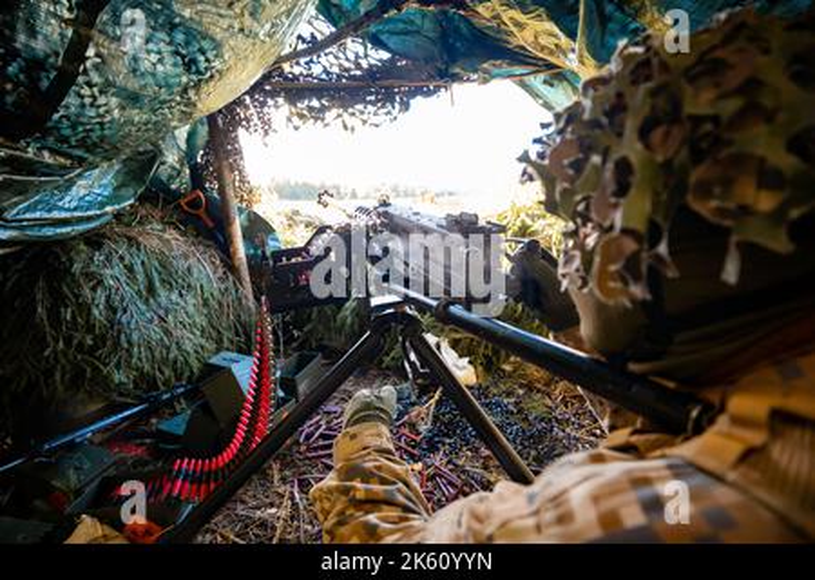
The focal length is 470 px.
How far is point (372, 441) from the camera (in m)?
0.600
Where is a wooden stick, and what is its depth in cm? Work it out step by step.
Position in the image: (229, 203)
Edges: (212, 115), (250, 298)
Apparent size = √((250 − 212)² + (298 − 115)²) = 187 px
Real size ≈ 65.0 cm
Distance from the camera = focal length × real size / apparent size = 470 × 65.0 / 187 = 163.4 cm
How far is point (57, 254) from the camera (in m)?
1.166
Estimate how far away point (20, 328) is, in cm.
112.5
